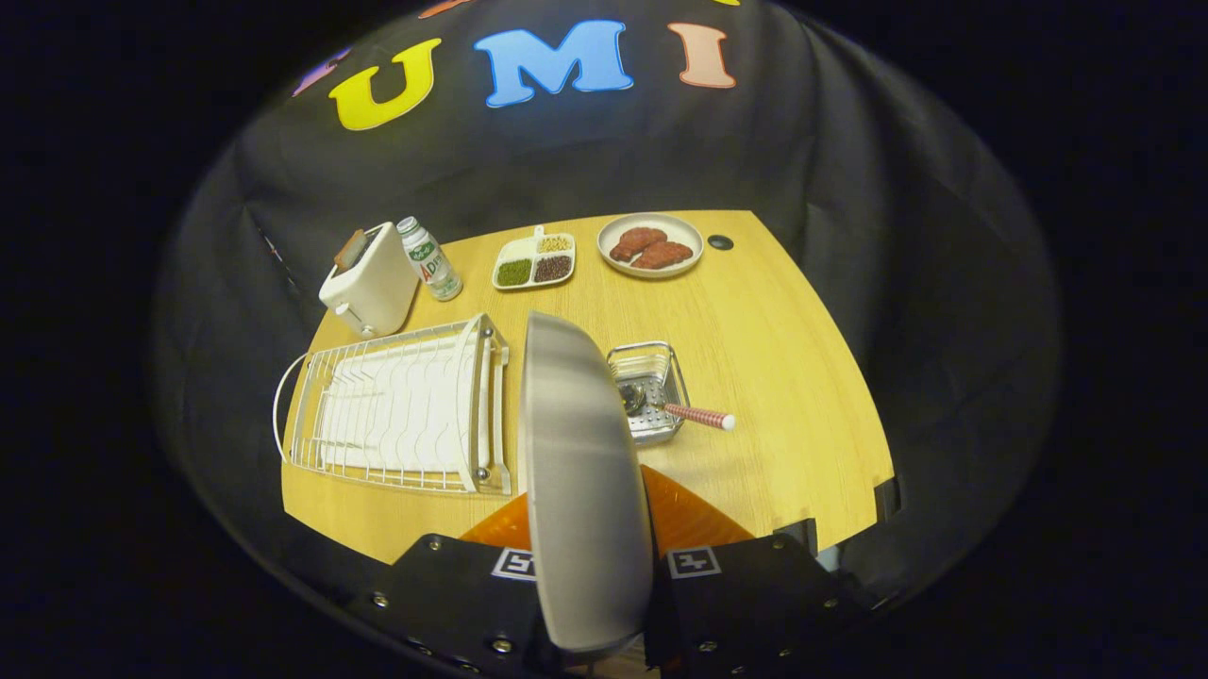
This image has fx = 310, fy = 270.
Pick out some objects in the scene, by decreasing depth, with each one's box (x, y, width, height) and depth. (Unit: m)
- white divided plate: [492, 225, 84, 65], 0.573 m
- white divided plate: [597, 213, 107, 66], 0.571 m
- brown meat piece: [610, 227, 57, 35], 0.554 m
- brown meat piece: [631, 241, 63, 29], 0.526 m
- white green bottle: [396, 216, 66, 85], 0.425 m
- white toaster: [319, 222, 100, 117], 0.405 m
- metal wire basket: [606, 341, 85, 104], 0.366 m

